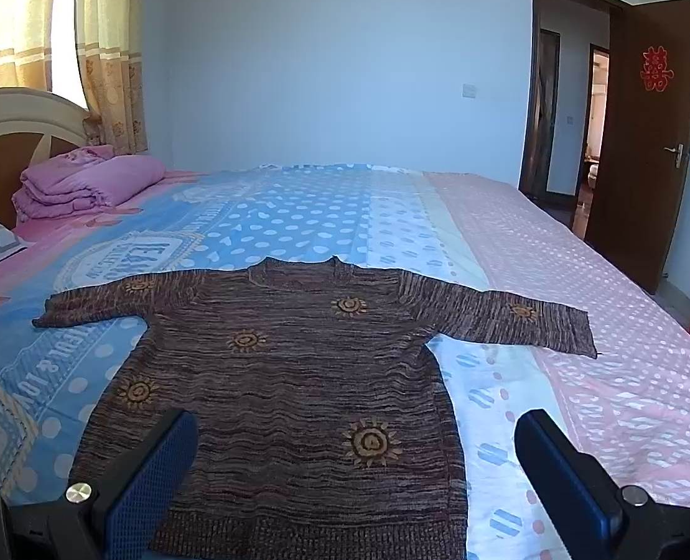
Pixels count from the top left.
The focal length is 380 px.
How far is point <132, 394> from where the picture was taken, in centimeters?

35.4 centimeters.

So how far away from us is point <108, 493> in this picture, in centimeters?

Its depth is about 6.2 centimeters.

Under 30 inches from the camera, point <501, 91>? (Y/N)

N

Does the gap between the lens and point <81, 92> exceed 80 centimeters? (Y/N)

Y

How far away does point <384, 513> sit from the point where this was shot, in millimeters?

The camera is 254 millimeters from point <384, 513>.

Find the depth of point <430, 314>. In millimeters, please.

I'd say 500 millimeters.

